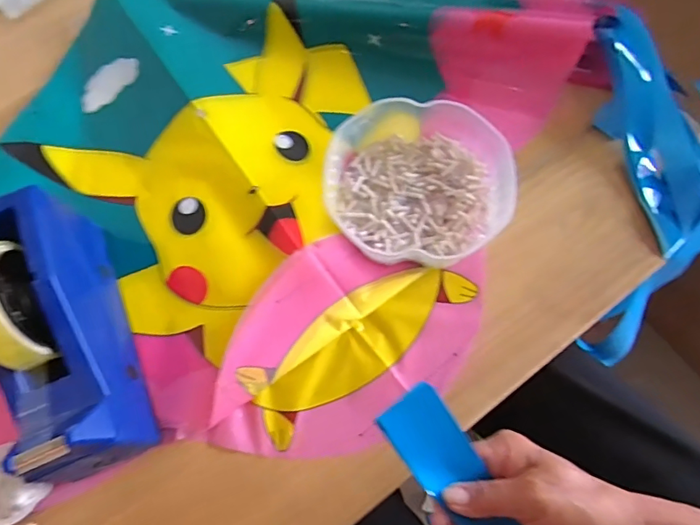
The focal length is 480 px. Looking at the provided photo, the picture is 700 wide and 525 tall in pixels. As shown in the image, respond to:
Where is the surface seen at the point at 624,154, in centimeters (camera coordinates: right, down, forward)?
(25.3, -10.0, 43.9)

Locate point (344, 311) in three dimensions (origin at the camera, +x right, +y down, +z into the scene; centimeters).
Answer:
(-0.5, 4.0, 38.9)

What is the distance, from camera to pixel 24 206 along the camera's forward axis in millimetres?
340

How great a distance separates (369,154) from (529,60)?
17.9 centimetres

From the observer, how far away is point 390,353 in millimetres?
392

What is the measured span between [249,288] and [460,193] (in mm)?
201

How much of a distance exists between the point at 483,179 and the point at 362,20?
0.206 m

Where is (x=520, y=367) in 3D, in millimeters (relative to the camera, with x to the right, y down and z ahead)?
(136, 84, 382)

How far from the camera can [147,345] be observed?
15.80 inches

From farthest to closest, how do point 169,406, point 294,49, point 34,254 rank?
point 294,49
point 169,406
point 34,254

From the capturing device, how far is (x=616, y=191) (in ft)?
1.426

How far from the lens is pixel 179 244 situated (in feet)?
1.397

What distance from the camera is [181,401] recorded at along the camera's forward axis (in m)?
0.379

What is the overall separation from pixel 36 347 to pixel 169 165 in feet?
0.665

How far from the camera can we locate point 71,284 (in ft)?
1.109

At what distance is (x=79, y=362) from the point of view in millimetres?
326

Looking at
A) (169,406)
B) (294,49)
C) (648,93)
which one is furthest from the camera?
(294,49)

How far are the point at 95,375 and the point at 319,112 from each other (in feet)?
1.011

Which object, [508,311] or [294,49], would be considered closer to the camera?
[508,311]

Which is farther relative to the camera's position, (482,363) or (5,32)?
(5,32)

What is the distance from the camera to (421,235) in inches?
16.12

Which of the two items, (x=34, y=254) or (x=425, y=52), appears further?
(x=425, y=52)

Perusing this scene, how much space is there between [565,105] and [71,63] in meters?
0.507
